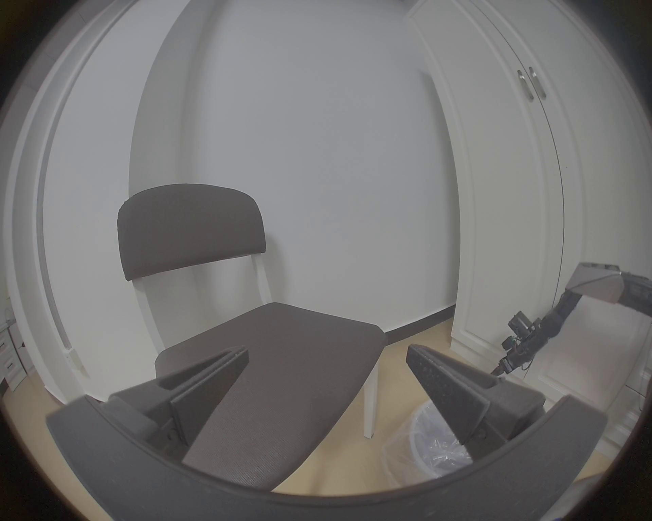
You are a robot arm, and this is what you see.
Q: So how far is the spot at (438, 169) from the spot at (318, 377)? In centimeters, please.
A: Around 104.5 cm.
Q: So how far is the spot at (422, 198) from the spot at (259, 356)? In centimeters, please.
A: Around 90.5 cm.
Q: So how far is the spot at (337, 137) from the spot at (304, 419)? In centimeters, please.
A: Around 83.4 cm.
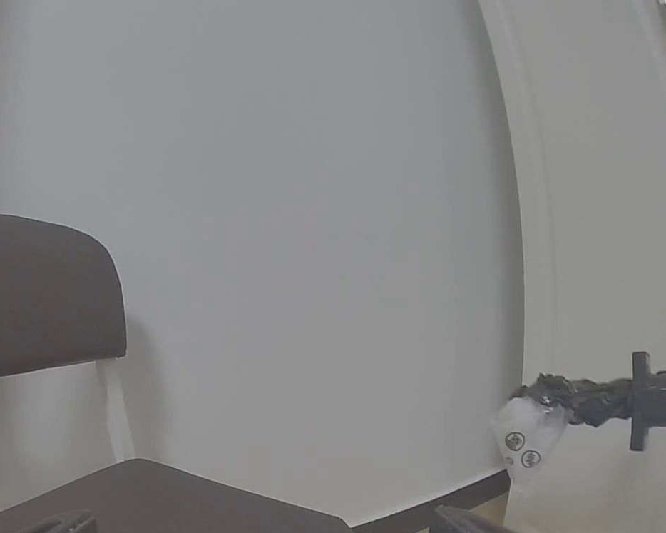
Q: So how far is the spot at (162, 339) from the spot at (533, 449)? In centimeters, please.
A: Around 60.9 cm.
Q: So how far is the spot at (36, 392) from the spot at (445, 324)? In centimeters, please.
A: Around 89.7 cm.
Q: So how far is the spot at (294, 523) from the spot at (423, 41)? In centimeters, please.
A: Around 108.8 cm.
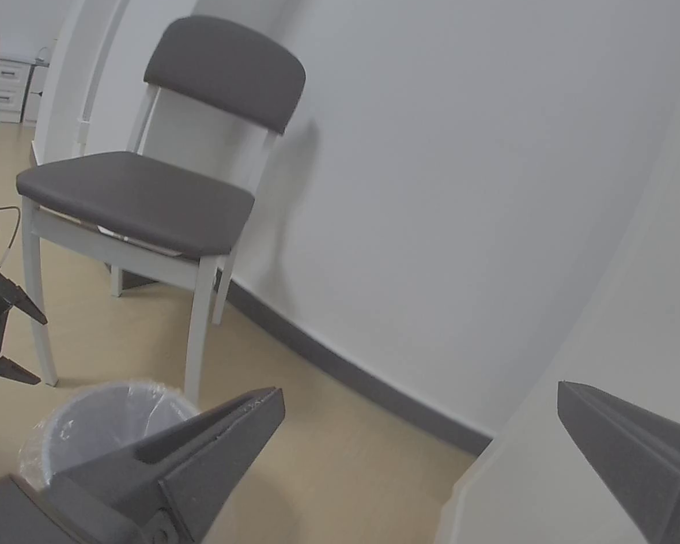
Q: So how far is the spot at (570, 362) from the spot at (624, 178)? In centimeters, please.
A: Around 44.0 cm.
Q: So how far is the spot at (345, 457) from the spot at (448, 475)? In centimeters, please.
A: Around 27.7 cm.
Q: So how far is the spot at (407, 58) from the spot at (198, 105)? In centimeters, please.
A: Around 59.3 cm.
